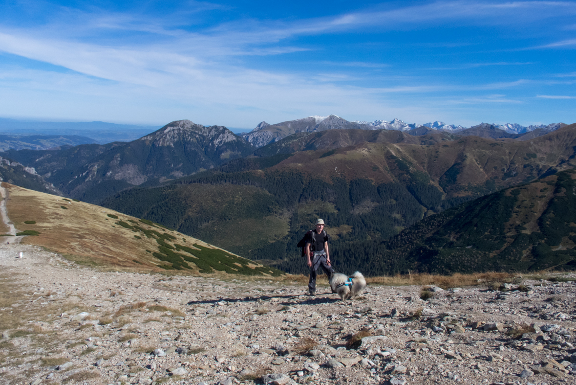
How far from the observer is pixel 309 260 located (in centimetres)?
1616

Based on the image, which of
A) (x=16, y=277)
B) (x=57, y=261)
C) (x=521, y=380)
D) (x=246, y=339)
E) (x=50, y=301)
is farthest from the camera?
(x=57, y=261)

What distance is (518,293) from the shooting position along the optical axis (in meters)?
15.0

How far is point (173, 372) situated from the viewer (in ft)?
27.2

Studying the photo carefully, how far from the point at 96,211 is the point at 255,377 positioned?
70611mm

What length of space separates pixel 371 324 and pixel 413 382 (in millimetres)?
4726

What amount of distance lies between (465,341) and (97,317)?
15.0m

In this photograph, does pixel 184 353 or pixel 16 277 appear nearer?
pixel 184 353

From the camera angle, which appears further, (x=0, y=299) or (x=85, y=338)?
(x=0, y=299)

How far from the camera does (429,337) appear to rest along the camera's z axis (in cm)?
984

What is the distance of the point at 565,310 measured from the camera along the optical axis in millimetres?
11797

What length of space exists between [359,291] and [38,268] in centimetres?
2697

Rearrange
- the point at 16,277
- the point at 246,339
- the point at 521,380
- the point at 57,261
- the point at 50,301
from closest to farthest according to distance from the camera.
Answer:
1. the point at 521,380
2. the point at 246,339
3. the point at 50,301
4. the point at 16,277
5. the point at 57,261

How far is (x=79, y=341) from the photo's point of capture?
11.0m

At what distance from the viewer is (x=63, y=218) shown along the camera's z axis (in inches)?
1996

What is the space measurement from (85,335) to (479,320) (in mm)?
14853

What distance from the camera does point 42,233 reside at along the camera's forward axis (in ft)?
130

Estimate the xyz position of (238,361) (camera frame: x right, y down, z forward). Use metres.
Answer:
(-1.50, 5.08, 9.02)

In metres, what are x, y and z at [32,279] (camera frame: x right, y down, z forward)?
(-18.65, 6.31, 21.86)

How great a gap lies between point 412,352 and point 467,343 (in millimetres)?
2001

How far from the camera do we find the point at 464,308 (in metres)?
13.3

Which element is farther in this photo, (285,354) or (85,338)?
(85,338)

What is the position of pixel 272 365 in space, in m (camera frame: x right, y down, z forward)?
(-0.43, 4.94, 8.55)
